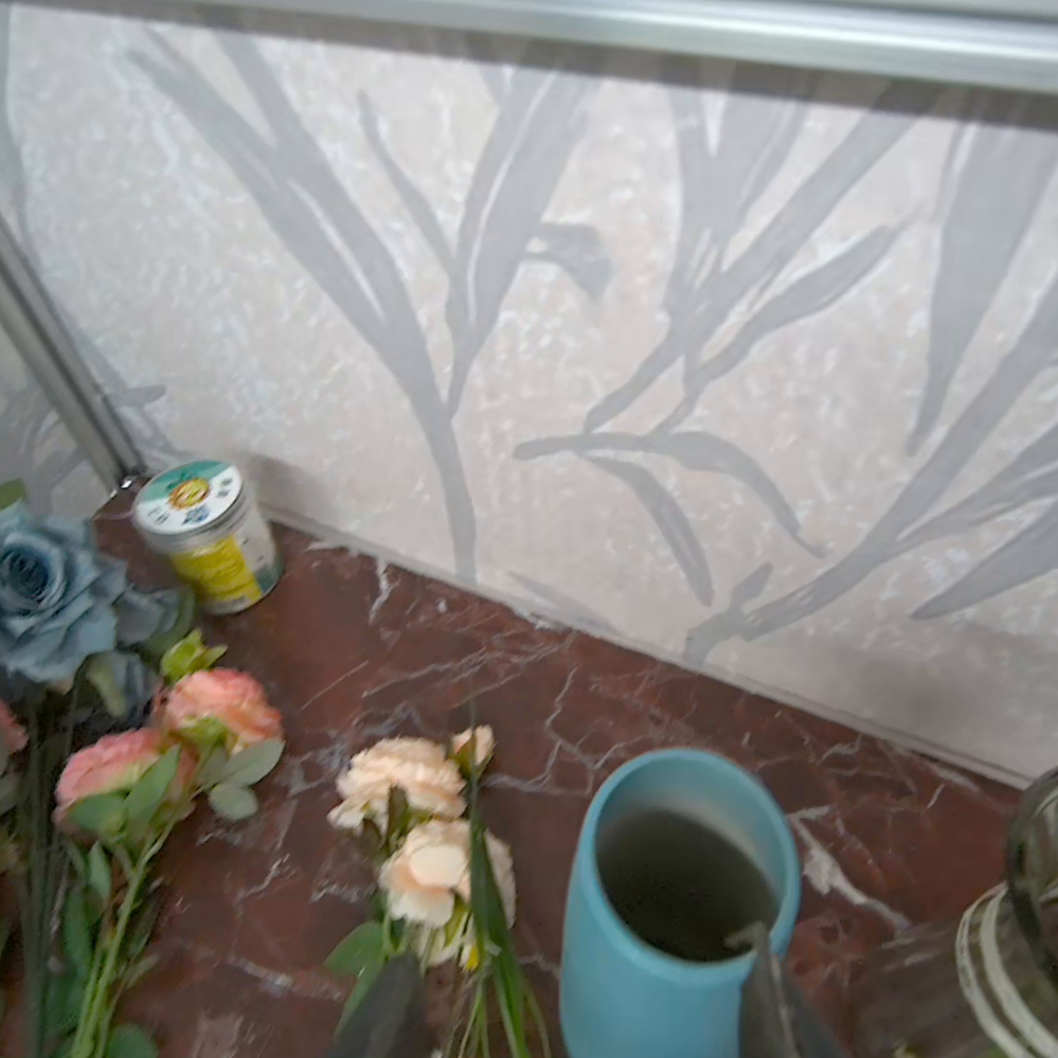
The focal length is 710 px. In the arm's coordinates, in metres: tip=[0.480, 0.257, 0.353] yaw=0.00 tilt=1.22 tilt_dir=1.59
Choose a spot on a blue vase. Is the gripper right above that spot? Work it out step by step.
Blue vase: at (646, 1007)
Spot straight below the gripper: below the image
Error right in the image ≈ 0.014 m
Error up in the image ≈ 0.036 m
Image right, in the arm's axes = (cos(yaw), sin(yaw)) = (cos(0.00), sin(0.00)) = (1.000, 0.000)
Image up, in the arm's axes = (-sin(yaw), cos(yaw)) = (0.000, 1.000)
Move = error right × image right + error up × image up = 0.014 × (1.000, 0.000) + 0.036 × (0.000, 1.000) = (0.014, 0.036) m
New position = tip + move = (0.480, 0.257) + (0.014, 0.036) = (0.494, 0.293) m
Distance to move = √(0.014² + 0.036²) = 0.039 m
Lined up (within 0.02 m)? 0.039 ≥ 0.02, so no
